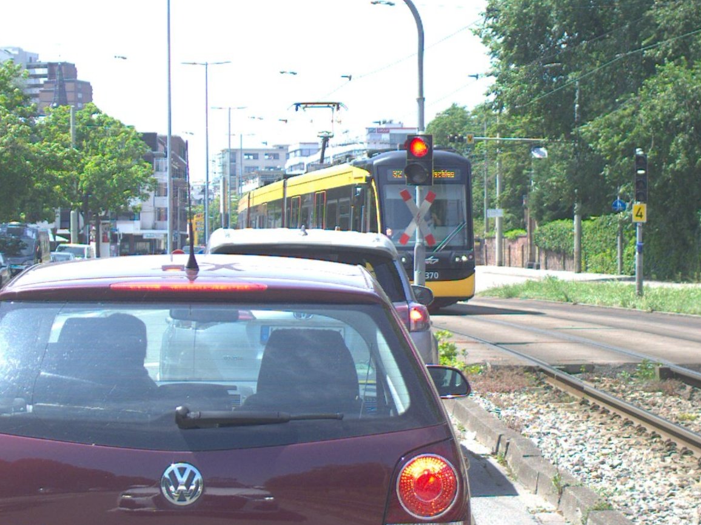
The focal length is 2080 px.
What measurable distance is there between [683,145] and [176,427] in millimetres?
64747

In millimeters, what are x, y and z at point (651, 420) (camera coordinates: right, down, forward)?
(2584, 1350, 17947)

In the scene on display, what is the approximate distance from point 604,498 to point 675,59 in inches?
2449

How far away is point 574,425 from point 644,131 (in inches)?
2068

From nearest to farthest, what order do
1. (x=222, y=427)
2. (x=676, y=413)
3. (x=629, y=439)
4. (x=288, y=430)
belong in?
(x=222, y=427)
(x=288, y=430)
(x=629, y=439)
(x=676, y=413)

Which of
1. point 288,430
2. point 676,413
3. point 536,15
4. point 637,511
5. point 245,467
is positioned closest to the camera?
point 245,467

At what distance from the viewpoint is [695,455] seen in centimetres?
1553

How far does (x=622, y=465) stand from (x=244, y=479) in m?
9.70

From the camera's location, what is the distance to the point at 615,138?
70.4 metres

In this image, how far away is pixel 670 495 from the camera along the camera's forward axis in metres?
13.1

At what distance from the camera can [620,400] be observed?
64.0 ft

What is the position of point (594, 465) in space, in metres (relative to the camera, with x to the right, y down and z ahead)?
(1.70, 1.41, 14.55)

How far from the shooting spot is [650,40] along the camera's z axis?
7397cm

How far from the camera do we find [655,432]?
17.0 m

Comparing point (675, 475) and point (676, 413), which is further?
point (676, 413)

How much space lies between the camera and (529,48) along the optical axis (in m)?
76.4

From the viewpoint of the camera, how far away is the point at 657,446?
16.0 metres

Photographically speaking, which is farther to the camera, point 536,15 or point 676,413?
point 536,15

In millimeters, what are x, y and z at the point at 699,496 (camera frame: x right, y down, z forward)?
(2184, 1457, 13085)

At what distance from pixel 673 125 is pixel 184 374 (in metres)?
65.9

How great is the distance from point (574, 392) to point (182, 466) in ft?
56.2

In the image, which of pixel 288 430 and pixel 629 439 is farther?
pixel 629 439

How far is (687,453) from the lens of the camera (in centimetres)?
1555
